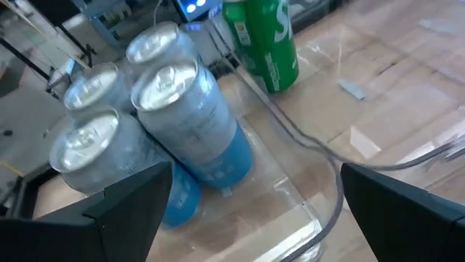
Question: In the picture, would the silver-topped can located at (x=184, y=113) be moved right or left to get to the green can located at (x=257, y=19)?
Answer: Right.

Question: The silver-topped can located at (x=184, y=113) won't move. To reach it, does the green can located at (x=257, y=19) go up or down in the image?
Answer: Down.

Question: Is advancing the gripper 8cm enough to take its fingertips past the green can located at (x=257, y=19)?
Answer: No.

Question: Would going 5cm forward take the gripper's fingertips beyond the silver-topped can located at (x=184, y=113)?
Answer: No.

